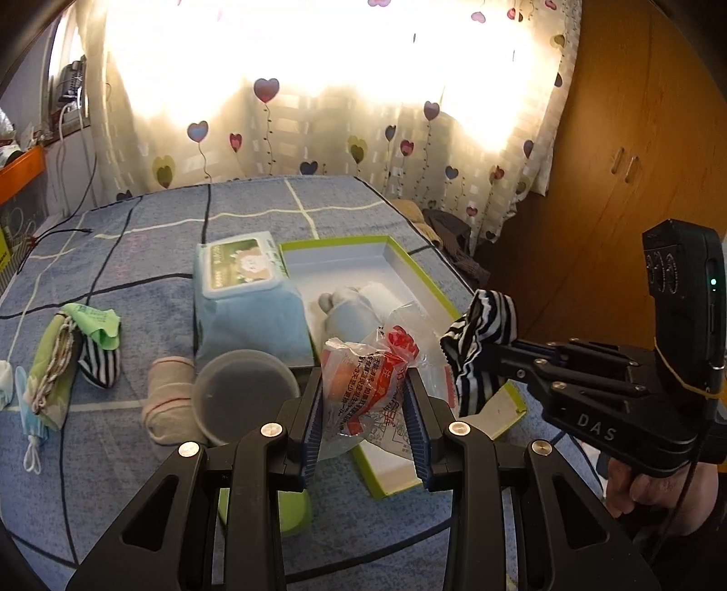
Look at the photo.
Q: Let me know the depth of the spot at 336,502. A rough figure will do. Use a full sentence.
A: The distance between the lens and the spot at 336,502 is 163 millimetres.
Q: Checking: how far is the spot at 292,193 from my camera right now? A rough figure will do. Tell me briefly.
A: The camera depth at the spot at 292,193 is 503 millimetres.
Q: Which one's nearer, the spot at 492,415 or the spot at 370,163? Use a full sentence.
A: Checking the spot at 492,415 against the spot at 370,163, the one with less depth is the spot at 492,415.
